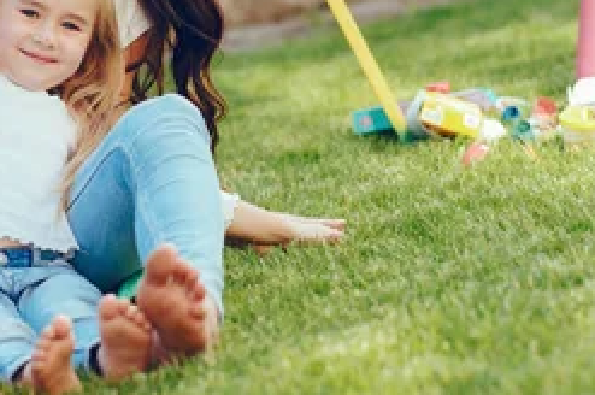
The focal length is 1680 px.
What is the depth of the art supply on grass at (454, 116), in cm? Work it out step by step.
Edge pixels: (418, 109), (484, 120)
Real span ≈ 13.8 cm
Span in pixels = sqrt((484 - 418)^2 + (120 - 109)^2) = 67 px
Depth = focal length * real span / span in pixels = 1680 * 13.8 / 67 = 346.0 cm
